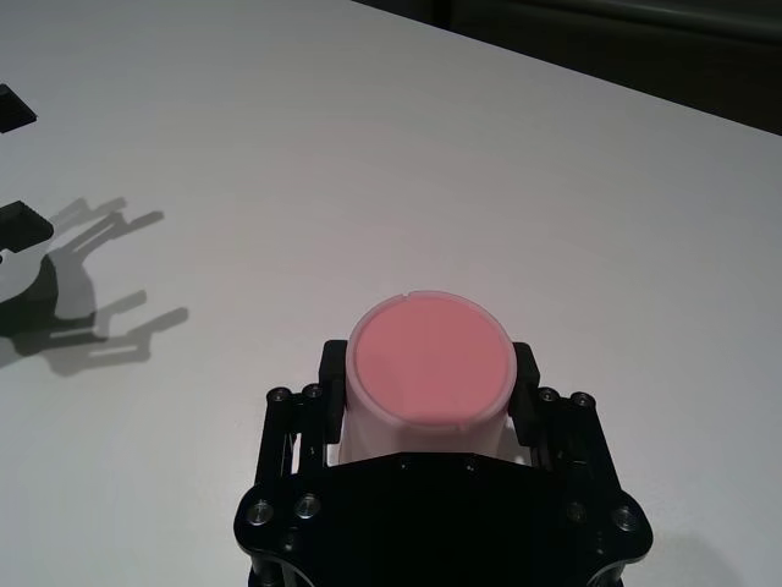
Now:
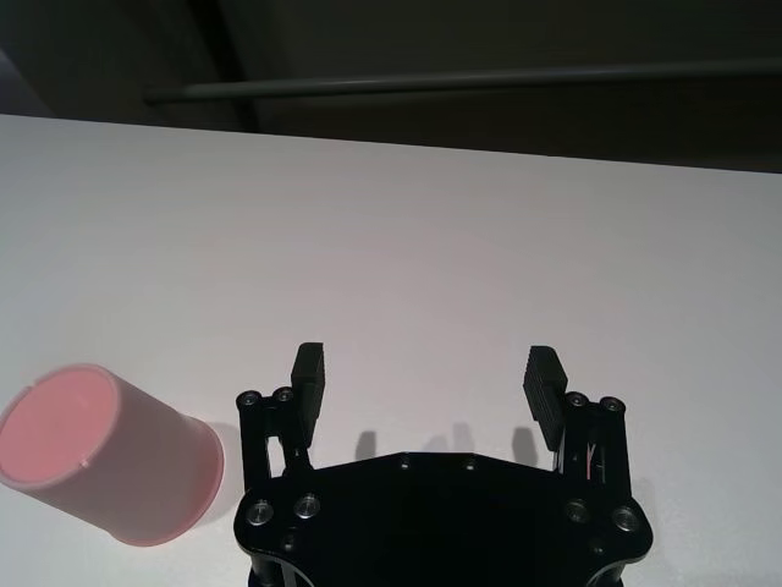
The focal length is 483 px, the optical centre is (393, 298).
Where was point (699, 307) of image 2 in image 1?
out of view
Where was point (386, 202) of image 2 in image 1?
[705, 198]
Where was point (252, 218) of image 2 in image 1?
[529, 172]
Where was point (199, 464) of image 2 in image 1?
hidden
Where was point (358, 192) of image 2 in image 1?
[667, 174]
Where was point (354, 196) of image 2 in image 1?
[662, 178]
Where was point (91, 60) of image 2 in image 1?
out of view
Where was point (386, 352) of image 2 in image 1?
[694, 401]
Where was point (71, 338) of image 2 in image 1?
[314, 263]
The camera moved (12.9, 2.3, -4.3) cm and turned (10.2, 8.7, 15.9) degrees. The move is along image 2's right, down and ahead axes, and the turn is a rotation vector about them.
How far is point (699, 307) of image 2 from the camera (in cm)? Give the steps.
Same point in image 1: out of view, so can't triangulate
Depth by eye ≈ 28.1 cm
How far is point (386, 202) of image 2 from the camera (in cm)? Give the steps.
Same point in image 1: (705, 198)
Lens distortion: small
Corrected for the turn = (705, 198) rotated by (-10.2, -8.7, -15.9) degrees = (579, 225)
Shift in x = 579 - 386 = 193 px
Pixels from centre = 579 - 393 = 186 px
Depth = (focal length · move right - pixels from centre · move ahead) / shift = (483 · 12.9 - 186 · (-4.3)) / 193 = (6230.7 - (-799.8)) / 193 = 7030.5 / 193 = 36.4 cm
